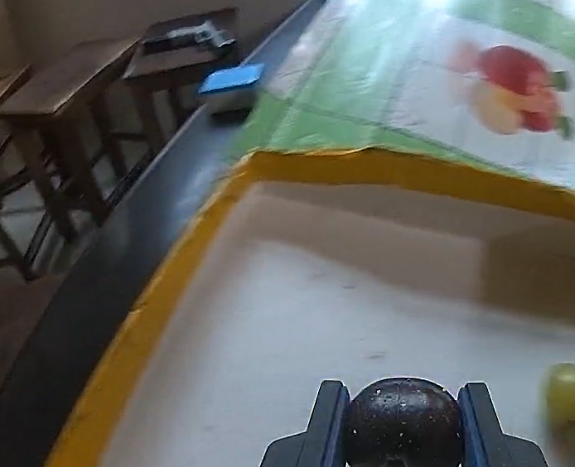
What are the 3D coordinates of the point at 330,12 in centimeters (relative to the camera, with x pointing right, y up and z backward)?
(2.6, 16.9, -36.4)

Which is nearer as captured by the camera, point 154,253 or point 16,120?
point 154,253

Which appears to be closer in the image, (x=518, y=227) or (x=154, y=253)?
(x=518, y=227)

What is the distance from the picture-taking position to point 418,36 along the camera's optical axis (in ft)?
1.137

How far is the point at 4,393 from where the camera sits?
0.225 m

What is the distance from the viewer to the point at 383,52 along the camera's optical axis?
13.37 inches

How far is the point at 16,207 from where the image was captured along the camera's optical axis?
161.3cm

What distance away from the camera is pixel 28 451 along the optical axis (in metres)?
0.201

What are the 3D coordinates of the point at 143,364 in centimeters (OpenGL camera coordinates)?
(-6.1, -5.2, -20.0)

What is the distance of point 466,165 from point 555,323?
3.35 inches

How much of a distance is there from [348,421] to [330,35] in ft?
1.007

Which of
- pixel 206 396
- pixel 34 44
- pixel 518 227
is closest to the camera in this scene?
pixel 206 396

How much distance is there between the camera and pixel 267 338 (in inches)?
8.75

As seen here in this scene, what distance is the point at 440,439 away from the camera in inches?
3.95

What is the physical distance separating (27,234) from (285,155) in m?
1.500

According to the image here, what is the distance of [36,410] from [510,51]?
1.249ft

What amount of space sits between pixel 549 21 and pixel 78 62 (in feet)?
4.011

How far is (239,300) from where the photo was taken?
0.778ft

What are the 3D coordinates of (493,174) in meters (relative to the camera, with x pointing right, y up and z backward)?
(0.092, 0.028, -0.218)

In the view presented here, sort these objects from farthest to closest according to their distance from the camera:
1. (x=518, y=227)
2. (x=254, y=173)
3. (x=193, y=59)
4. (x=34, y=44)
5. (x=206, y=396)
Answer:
(x=34, y=44)
(x=193, y=59)
(x=254, y=173)
(x=518, y=227)
(x=206, y=396)

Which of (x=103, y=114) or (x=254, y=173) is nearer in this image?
(x=254, y=173)

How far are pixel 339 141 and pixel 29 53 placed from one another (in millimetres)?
1862

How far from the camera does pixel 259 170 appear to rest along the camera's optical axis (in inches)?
10.47
